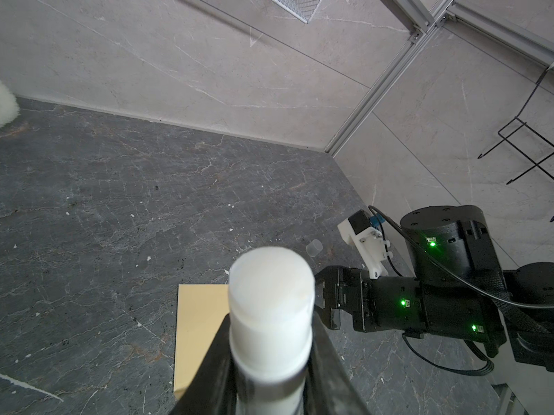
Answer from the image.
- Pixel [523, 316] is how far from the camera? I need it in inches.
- Roughly 8.1 inches from the viewpoint.
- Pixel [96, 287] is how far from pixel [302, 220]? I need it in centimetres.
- My estimate is 37.9 centimetres.
